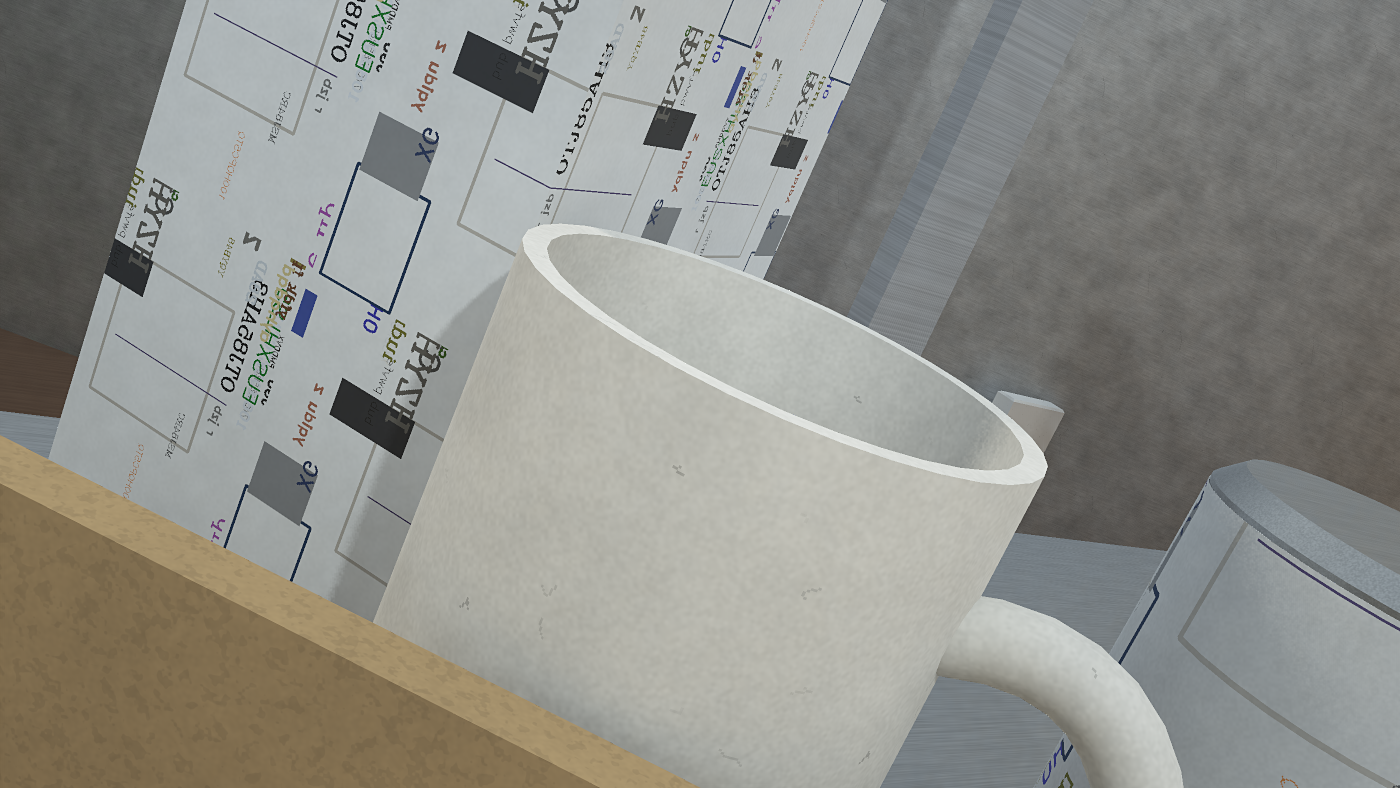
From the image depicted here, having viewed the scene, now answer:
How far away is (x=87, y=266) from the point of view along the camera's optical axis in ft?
7.980

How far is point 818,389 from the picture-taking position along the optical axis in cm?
19.2

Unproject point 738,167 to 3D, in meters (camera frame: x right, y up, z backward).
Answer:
(0.007, 0.039, -0.230)

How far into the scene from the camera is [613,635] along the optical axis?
0.136 meters

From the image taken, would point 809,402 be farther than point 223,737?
Yes

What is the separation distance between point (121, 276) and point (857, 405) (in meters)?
0.116

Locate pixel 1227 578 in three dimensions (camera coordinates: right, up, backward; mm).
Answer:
(81, -28, -206)

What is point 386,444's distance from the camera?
7.56 inches

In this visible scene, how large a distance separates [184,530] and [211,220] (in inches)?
3.06

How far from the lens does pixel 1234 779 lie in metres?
0.199

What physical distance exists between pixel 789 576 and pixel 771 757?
0.022 metres

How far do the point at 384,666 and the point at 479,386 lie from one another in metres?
0.035

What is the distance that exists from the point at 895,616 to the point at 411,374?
8.3 centimetres

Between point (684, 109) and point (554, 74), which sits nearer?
point (554, 74)

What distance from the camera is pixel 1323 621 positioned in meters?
0.192

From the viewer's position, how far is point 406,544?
0.162m

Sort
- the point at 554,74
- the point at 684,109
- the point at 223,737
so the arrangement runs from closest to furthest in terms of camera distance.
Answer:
the point at 223,737 < the point at 554,74 < the point at 684,109

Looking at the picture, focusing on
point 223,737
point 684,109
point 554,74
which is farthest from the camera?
point 684,109

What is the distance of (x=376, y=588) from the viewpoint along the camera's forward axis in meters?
0.195

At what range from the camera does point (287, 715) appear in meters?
0.131

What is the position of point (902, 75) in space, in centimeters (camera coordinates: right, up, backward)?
(35.8, 56.3, -237.5)

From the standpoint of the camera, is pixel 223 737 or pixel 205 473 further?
pixel 205 473
